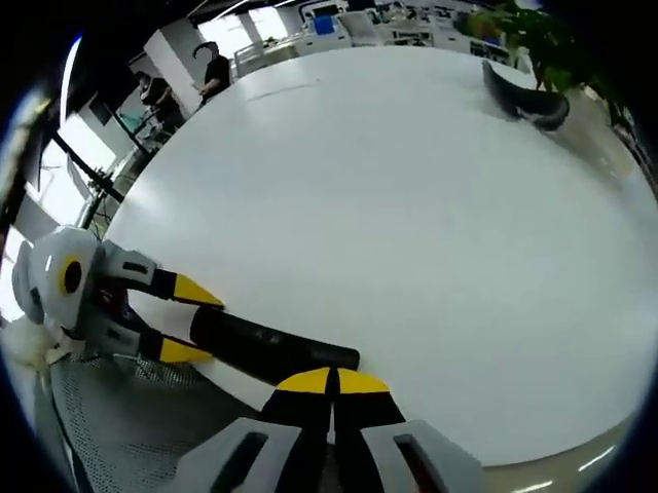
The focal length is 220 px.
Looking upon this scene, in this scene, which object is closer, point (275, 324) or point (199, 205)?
point (275, 324)

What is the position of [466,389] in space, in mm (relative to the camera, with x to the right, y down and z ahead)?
(89, 83, 103)

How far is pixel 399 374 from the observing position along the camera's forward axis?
121 millimetres

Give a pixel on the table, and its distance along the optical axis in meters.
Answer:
(391, 185), 0.185 meters

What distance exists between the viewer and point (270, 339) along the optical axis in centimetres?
13.8

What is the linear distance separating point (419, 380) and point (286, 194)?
0.20 meters

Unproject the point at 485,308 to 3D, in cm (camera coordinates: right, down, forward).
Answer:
(10.9, 3.2, 12.1)

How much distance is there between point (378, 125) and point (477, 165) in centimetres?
13.2

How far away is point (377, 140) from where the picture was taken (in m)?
0.22

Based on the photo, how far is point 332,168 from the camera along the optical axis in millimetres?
213

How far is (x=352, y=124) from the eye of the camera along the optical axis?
0.803 feet

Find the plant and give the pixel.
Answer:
(537, 57)

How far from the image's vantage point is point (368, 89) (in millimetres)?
293

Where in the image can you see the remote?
(269, 345)

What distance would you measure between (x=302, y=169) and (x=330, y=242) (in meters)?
0.10

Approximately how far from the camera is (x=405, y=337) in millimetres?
130

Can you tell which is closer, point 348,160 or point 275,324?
point 275,324

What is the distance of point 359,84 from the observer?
1.030ft

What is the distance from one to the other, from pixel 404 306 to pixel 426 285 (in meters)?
0.02

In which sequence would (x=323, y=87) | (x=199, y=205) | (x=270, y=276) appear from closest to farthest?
1. (x=270, y=276)
2. (x=199, y=205)
3. (x=323, y=87)
